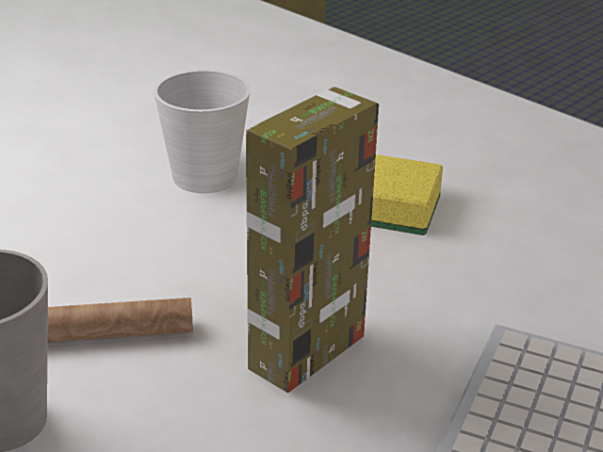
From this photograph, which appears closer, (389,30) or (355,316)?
(355,316)

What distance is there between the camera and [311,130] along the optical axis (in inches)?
25.11

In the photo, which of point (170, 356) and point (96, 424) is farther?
point (170, 356)

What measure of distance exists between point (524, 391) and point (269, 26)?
2.242 ft

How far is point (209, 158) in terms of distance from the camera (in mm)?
913

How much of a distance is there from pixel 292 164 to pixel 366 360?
189 mm

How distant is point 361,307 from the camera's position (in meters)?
0.752

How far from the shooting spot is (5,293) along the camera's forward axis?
678 mm

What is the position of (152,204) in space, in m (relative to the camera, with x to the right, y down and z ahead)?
(-0.129, -0.018, 0.920)

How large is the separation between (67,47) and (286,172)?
0.647m

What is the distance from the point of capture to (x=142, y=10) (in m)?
1.297

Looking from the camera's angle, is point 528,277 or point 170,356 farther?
point 528,277

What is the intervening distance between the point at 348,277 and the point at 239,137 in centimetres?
24.5

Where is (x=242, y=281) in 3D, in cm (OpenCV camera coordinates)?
(-4.6, 4.3, 82.8)

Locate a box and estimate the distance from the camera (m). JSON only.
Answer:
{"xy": [308, 234], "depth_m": 0.665}

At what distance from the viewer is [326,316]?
72.0cm

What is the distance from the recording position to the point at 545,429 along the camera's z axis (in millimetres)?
670

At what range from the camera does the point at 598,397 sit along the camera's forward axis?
701 mm
